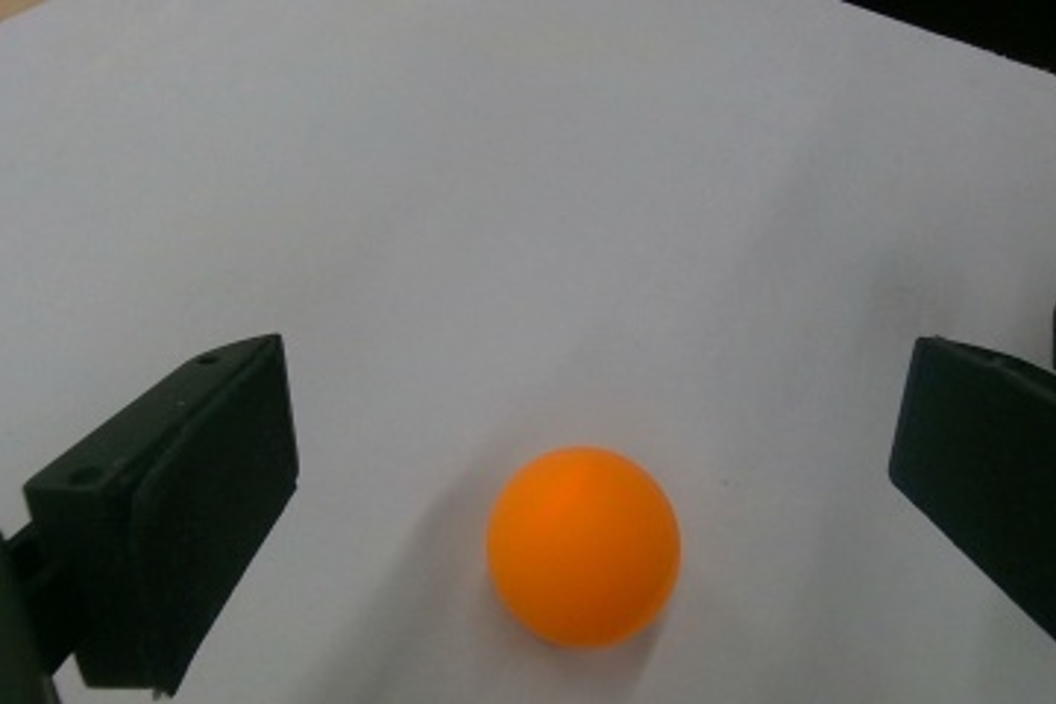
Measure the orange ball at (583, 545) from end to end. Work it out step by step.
Real span ≈ 3.9 cm
Opposite edges: (583, 447), (583, 646)
Span in pixels = 646 − 447 = 199 px
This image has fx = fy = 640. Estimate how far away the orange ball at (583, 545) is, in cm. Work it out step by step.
Distance from the camera = focal length × real span / span in pixels = 640 × 3.9 / 199 = 12.5 cm
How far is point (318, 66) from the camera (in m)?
0.25
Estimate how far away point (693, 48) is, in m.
0.28
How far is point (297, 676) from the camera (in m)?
0.13
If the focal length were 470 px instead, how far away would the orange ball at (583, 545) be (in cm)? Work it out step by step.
Distance from the camera = focal length × real span / span in pixels = 470 × 3.9 / 199 = 9.2 cm
